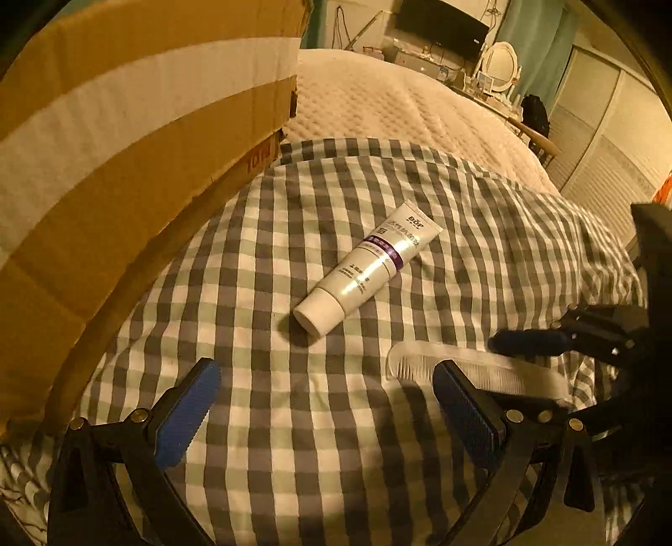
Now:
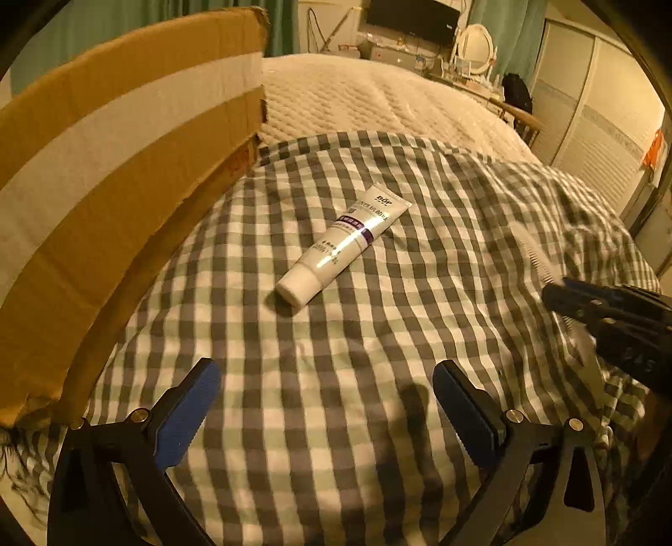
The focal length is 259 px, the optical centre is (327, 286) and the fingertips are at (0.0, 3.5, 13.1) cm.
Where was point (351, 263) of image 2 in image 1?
[377, 291]
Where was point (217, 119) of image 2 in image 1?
[240, 107]
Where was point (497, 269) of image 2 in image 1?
[517, 308]
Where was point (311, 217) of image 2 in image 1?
[336, 232]
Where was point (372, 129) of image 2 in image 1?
[404, 140]
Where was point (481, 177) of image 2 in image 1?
[511, 207]
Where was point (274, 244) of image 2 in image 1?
[292, 259]
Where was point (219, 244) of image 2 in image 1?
[229, 253]
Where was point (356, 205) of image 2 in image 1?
[387, 225]
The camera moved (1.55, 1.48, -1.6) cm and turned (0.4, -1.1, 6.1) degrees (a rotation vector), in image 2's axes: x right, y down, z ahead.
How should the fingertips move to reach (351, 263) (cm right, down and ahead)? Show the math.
Same point in image 1: (377, 291)
Lens distortion: small
With the camera's turn undone = (377, 291) rotated by (-0.4, 1.1, -6.1) degrees = (383, 287)
Shift in x = 383 - 351 = 32 px
Pixels from centre = 383 - 327 = 56 px
Depth = (focal length * move right - pixels from centre * move ahead) / shift = (259 * 1.55 - 56 * (-1.6)) / 32 = (401.45 - (-89.6)) / 32 = 491.05 / 32 = 15.3 cm
Right of the camera = (x - centre x) * depth / focal length = (351 - 327) * 15.3 / 259 = 1.4 cm
Down from the camera = (y - centre y) * depth / focal length = (263 - 286) * 15.3 / 259 = -1.4 cm
From the fingertips = (right, down, depth) - fingertips = (1.4, -1.4, 15.3) - (0.0, 3.5, 13.1) = (1.4, -4.9, 2.2) cm
Would closing now pinch that exact spot? no
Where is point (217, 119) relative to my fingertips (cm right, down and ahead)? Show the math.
Same point in image 1: (240, 107)
Lens distortion: too large to triangulate
Depth ≈ 12.5 cm
Right of the camera ≈ -6.8 cm
Down from the camera ≈ -10.3 cm
From the fingertips = (right, down, depth) - fingertips = (-6.8, -10.3, 12.5) - (0.0, 3.5, 13.1) = (-6.8, -13.8, -0.6) cm
Would closing now pinch that exact spot? no
